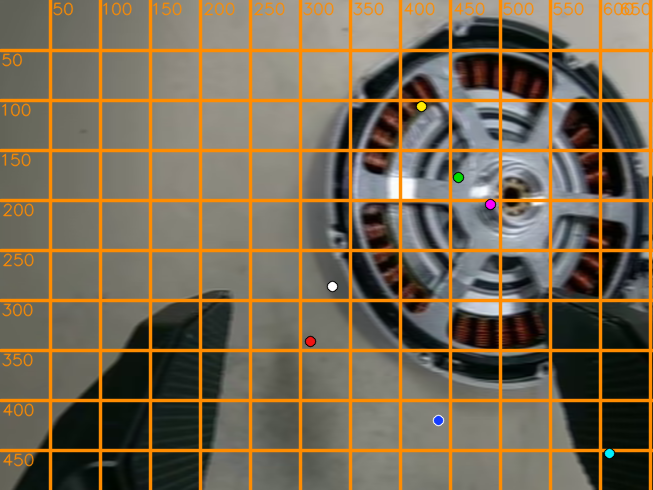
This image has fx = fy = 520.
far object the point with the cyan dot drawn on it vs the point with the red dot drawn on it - The point with the red dot drawn on it.
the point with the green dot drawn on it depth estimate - 135 millimeters.
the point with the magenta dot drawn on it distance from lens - 135 millimeters.
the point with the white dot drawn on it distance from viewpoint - 141 millimeters.
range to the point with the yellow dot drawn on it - 138 millimeters.
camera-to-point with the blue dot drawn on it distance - 147 millimeters.
